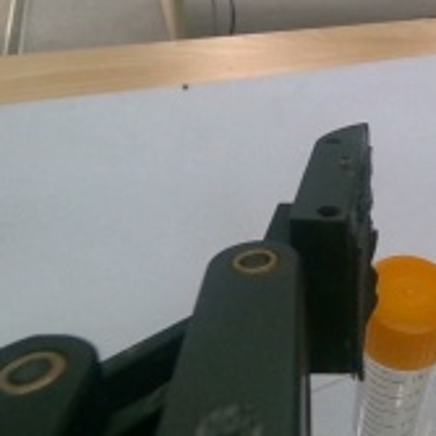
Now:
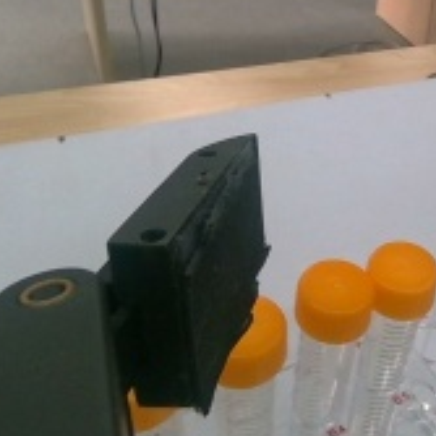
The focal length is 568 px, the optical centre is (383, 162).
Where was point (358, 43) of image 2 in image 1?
[425, 16]
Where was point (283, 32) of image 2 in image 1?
[350, 3]
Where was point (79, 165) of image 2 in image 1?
[207, 113]
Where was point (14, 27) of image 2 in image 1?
out of view
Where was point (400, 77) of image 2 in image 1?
out of view
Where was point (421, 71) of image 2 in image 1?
out of view
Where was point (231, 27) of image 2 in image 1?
out of view
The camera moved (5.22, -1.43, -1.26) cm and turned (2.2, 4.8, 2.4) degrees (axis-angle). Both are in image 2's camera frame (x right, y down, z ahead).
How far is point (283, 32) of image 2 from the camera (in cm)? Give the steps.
Same point in image 1: (350, 3)
Lens distortion: small
Corrected for the turn = (350, 3) rotated by (-2.2, -4.8, -2.4) degrees = (296, 27)
Shift in x = 296 - 283 = 13 px
Pixels from centre = 296 - 383 = -87 px
Depth = (focal length * move right - pixels from centre * move ahead) / shift = (568 * 5.22 - (-87) * (-1.26)) / 13 = (2964.96 - 109.62) / 13 = 2855.34 / 13 = 219.6 cm
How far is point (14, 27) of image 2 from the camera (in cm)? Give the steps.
Same point in image 1: out of view, so can't triangulate
Estimated depth: about 194.3 cm
